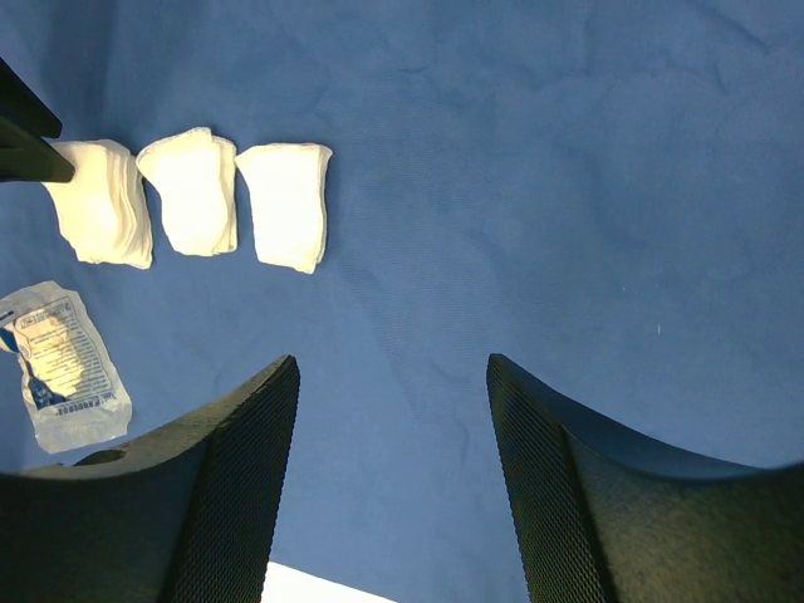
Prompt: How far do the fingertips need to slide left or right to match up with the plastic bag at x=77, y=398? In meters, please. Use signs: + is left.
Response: +0.251

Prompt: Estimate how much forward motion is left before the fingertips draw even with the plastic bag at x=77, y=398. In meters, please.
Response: 0.105

